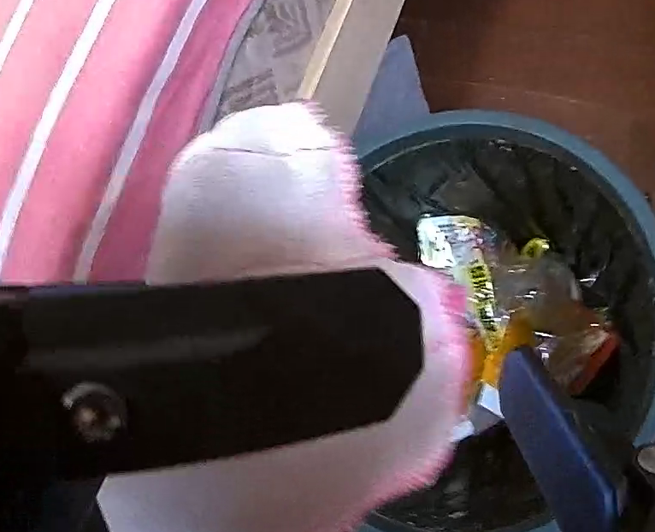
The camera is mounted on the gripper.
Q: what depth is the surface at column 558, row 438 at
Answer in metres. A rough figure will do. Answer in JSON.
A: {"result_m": 0.09}
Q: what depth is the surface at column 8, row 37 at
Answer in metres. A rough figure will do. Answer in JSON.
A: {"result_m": 0.31}
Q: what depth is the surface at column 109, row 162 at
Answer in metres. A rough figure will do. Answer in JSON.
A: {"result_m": 0.34}
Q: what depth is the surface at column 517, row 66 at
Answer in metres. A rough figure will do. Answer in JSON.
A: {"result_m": 0.62}
